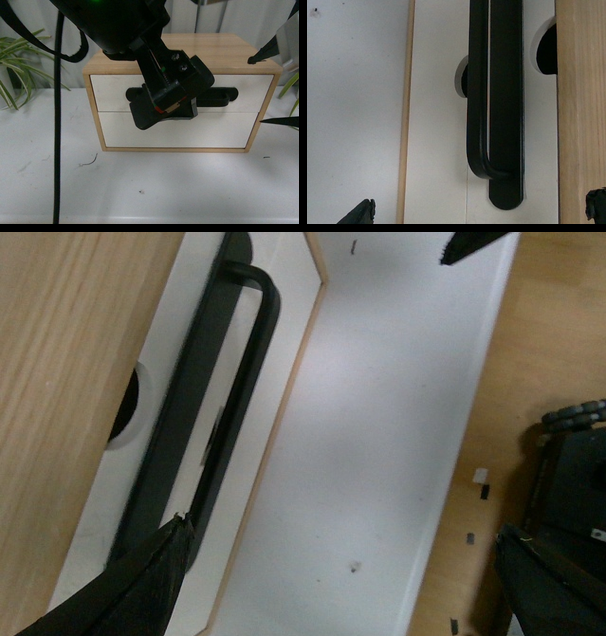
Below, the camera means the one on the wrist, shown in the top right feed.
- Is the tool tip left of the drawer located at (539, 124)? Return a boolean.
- True
